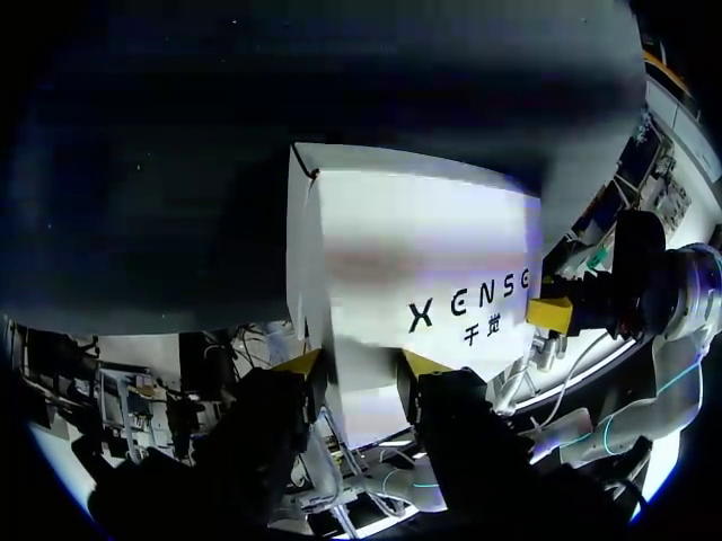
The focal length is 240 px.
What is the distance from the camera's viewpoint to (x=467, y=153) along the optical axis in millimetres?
151

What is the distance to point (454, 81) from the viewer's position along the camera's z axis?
10.1 cm

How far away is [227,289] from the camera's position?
16.9 centimetres

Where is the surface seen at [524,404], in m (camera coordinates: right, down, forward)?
(3.667, 3.181, 3.803)

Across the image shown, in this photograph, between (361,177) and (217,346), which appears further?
(217,346)

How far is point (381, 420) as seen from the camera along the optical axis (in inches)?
4.16

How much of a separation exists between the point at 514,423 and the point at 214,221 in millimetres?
6132

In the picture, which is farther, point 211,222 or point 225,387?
point 225,387

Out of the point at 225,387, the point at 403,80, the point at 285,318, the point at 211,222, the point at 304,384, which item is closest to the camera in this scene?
the point at 304,384

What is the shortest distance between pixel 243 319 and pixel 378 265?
6.99 inches

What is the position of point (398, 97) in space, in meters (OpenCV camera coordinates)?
(0.019, -0.089, 0.103)

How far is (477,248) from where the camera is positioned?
12.5 cm

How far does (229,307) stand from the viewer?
187 mm

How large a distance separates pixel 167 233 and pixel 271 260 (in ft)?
0.259

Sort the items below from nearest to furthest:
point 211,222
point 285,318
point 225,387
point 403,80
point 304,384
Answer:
point 304,384, point 403,80, point 211,222, point 285,318, point 225,387

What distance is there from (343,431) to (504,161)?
23.3 centimetres

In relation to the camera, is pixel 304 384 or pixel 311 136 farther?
pixel 311 136

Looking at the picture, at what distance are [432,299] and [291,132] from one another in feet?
0.354

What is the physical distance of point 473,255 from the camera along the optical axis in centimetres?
12.3

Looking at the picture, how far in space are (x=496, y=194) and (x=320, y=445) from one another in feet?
3.067

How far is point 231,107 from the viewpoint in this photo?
0.255ft

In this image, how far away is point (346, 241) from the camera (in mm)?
88

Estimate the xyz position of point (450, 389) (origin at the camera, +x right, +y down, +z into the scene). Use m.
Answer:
(0.030, 0.042, 0.069)
